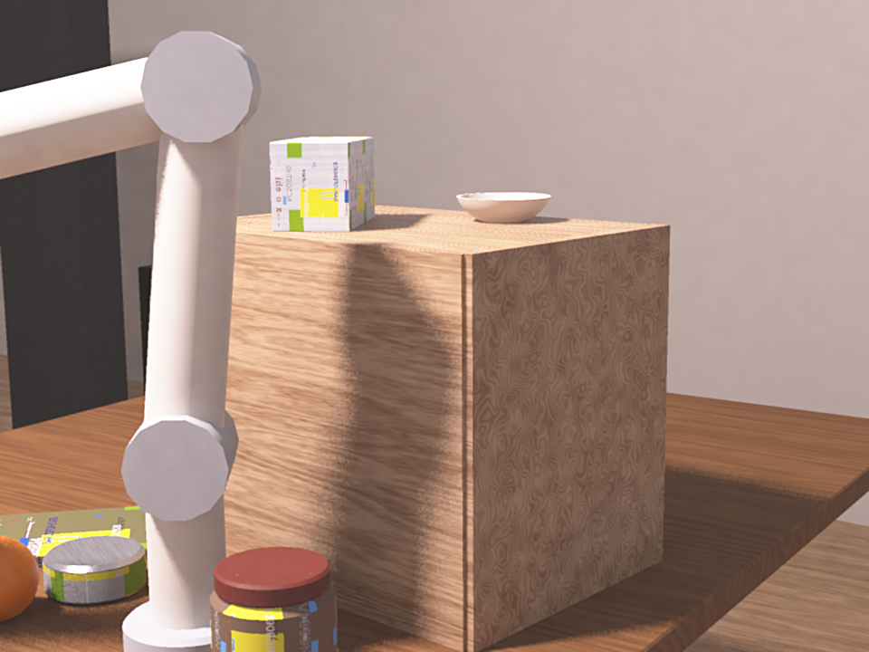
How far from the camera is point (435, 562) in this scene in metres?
0.994

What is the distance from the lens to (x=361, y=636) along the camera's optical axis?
1.019 meters

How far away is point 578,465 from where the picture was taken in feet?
3.484

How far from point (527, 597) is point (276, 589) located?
0.285m

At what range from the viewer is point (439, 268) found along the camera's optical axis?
950 mm

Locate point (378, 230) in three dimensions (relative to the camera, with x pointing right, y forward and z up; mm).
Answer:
(-47, 1105, 81)

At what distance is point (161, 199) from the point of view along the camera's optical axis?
2.963 ft

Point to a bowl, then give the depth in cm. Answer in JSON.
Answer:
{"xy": [503, 206], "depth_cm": 113.5}

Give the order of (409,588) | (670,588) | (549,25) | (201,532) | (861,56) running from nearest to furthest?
1. (201,532)
2. (409,588)
3. (670,588)
4. (861,56)
5. (549,25)

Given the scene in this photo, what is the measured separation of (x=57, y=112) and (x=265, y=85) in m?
3.670

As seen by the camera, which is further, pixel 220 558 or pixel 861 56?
pixel 861 56

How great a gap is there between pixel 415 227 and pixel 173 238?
279mm

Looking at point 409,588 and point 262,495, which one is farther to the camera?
point 262,495

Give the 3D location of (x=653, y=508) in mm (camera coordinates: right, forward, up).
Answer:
(194, 1156, -161)

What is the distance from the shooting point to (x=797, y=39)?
328.5 cm

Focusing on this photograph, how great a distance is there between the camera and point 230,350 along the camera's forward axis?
3.694ft

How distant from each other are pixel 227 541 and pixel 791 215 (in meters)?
2.504

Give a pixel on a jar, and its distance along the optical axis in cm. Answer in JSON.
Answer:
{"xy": [273, 602], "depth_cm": 80.8}

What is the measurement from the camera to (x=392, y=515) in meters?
1.019
